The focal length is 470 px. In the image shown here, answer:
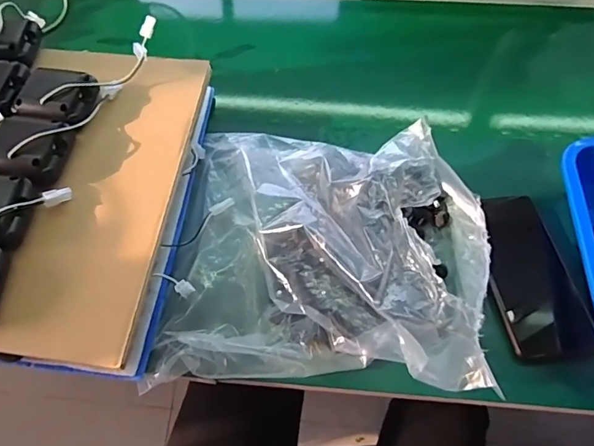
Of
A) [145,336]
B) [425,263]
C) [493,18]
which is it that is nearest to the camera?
[425,263]

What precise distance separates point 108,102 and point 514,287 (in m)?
0.468

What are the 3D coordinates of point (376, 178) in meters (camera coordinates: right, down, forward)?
(0.067, -0.038, 0.405)

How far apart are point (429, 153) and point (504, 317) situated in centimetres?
16.2

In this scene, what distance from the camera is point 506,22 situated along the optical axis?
0.767m

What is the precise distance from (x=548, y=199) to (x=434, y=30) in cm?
42.0

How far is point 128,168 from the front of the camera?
0.435 metres

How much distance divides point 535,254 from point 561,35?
451 millimetres

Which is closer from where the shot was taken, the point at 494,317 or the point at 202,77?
the point at 494,317

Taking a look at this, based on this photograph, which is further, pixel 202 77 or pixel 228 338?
pixel 202 77

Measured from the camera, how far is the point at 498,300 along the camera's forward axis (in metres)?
0.441

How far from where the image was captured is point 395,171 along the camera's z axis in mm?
417

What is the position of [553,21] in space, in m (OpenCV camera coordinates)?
(0.387, -0.306, 0.745)

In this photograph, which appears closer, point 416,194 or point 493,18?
point 416,194

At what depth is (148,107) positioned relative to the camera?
473mm

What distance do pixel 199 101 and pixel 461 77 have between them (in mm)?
584

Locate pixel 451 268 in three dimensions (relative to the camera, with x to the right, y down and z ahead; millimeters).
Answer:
(147, 44, 461)

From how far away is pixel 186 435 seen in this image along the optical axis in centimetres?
55.4

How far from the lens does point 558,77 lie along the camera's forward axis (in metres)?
0.832

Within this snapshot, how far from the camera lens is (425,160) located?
43.6 cm

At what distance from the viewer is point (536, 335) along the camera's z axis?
47.6 centimetres

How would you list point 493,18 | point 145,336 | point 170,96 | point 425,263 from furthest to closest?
1. point 493,18
2. point 170,96
3. point 145,336
4. point 425,263

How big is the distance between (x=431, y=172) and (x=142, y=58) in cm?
31.4
